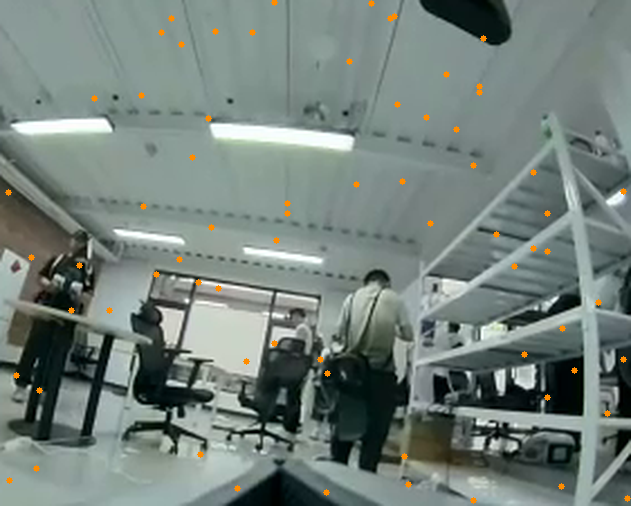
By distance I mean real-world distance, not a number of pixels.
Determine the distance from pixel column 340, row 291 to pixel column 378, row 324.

3.19 meters

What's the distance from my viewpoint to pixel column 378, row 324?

2.07 meters

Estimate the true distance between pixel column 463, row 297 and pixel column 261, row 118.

2.28 meters

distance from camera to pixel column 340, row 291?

5.25 meters

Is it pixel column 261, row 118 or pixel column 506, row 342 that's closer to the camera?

pixel column 506, row 342

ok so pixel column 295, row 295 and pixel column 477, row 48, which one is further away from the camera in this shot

pixel column 295, row 295

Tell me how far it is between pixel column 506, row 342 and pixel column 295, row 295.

3.81 meters

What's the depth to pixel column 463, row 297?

2.34 meters

